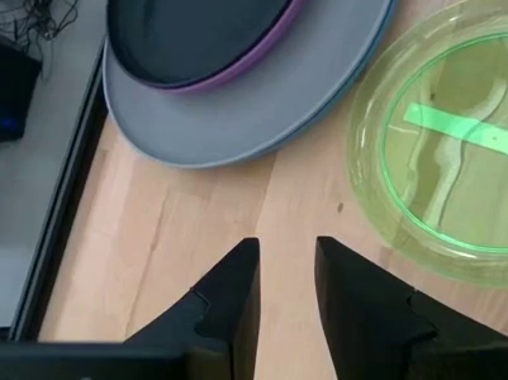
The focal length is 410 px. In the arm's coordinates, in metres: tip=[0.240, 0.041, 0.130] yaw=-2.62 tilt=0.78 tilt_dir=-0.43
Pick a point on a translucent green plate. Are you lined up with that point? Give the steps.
Translucent green plate: pixel (498, 152)
Where the gripper would land if lowered straight down: (393, 281)
Offset right in the picture ≈ 0.060 m
Offset up in the picture ≈ 0.064 m
Picture right, in the arm's axes = (cos(yaw), sin(yaw)) = (cos(-2.62), sin(-2.62)) = (-0.867, -0.498)
Picture up, in the arm's axes = (-sin(yaw), cos(yaw)) = (0.498, -0.867)
Move = offset right · picture right + offset up · picture up = 0.060 · (-0.867, -0.498) + 0.064 · (0.498, -0.867) = (-0.020, -0.085) m
Goal = tip + move = (0.240, 0.041) + (-0.020, -0.085) = (0.220, -0.044) m
Distance to move = √((-0.020)² + (-0.085)²) = 0.087 m
Lined up (within 0.02 m)? 0.087 ≥ 0.02, so no
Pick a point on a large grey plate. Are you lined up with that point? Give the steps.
Large grey plate: pixel (202, 129)
Where the gripper would land if lowered straight down: (393, 281)
Offset right in the picture ≈ -0.130 m
Offset up in the picture ≈ 0.116 m
Picture right, in the arm's axes = (cos(yaw), sin(yaw)) = (cos(-2.62), sin(-2.62)) = (-0.867, -0.498)
Picture up, in the arm's axes = (-sin(yaw), cos(yaw)) = (0.498, -0.867)
Move = offset right · picture right + offset up · picture up = -0.130 · (-0.867, -0.498) + 0.116 · (0.498, -0.867) = (0.170, -0.036) m
Goal = tip + move = (0.240, 0.041) + (0.170, -0.036) = (0.410, 0.005) m
Distance to move = √(0.170² + (-0.036)²) = 0.174 m
Lined up (within 0.02 m)? 0.174 ≥ 0.02, so no
